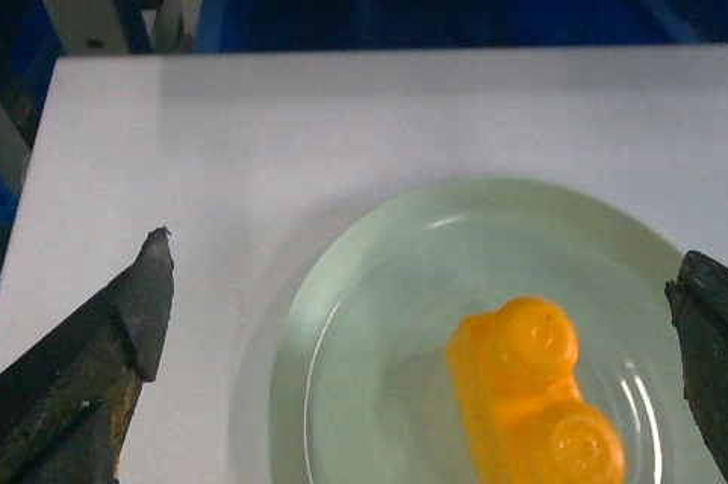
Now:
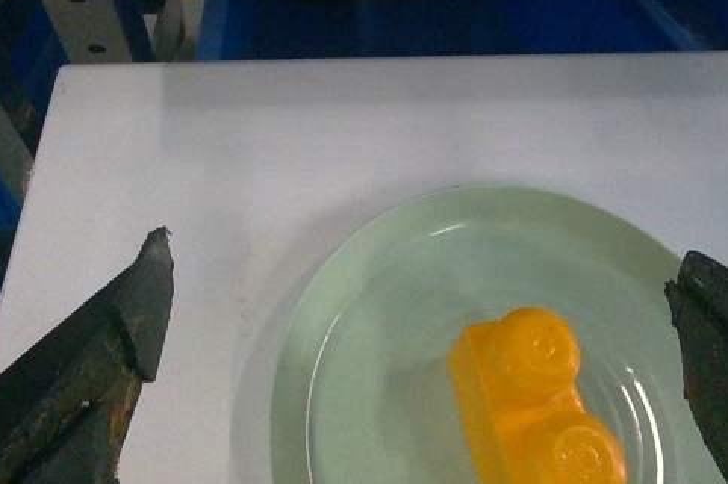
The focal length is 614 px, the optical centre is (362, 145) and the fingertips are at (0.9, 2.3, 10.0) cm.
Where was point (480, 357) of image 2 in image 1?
[478, 348]
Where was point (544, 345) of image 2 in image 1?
[541, 335]
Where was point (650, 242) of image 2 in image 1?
[650, 235]
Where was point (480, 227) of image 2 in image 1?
[479, 219]
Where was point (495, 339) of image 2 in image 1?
[493, 329]
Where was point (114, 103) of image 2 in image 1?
[112, 98]
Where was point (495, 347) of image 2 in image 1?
[493, 337]
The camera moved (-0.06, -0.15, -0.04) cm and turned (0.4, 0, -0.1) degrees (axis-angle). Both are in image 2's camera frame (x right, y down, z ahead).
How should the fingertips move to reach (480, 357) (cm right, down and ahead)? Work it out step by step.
Same point in image 1: (478, 348)
Lens distortion: small
With the camera's turn undone = (478, 348) rotated by (-0.4, 0, 0.1) degrees = (478, 353)
Disparity in y = 353 - 357 = -4 px, too small to triangulate
Depth by eye: about 18.8 cm
Right of the camera = (x - centre x) * depth / focal length = (480 - 362) * 18.8 / 614 = 3.6 cm
Down from the camera = (y - centre y) * depth / focal length = (357 - 145) * 18.8 / 614 = 6.5 cm
Offset = (right, down, depth) - fingertips = (3.6, 6.5, 18.8) - (0.9, 2.3, 10.0) = (2.7, 4.2, 8.8) cm
Is that point where the fingertips would close? no
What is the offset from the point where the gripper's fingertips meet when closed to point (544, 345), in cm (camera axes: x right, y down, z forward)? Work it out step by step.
Same point in image 1: (541, 335)
Lens distortion: small
With the camera's turn undone = (541, 335) rotated by (-0.4, 0, 0.1) degrees = (541, 340)
Disparity in y = 340 - 345 = -5 px, too small to triangulate
Depth by eye: about 18.1 cm
Right of the camera = (x - centre x) * depth / focal length = (544 - 362) * 18.1 / 614 = 5.4 cm
Down from the camera = (y - centre y) * depth / focal length = (345 - 145) * 18.1 / 614 = 5.9 cm
Offset = (right, down, depth) - fingertips = (5.4, 5.9, 18.1) - (0.9, 2.3, 10.0) = (4.5, 3.6, 8.1) cm
Is that point where the fingertips would close? no
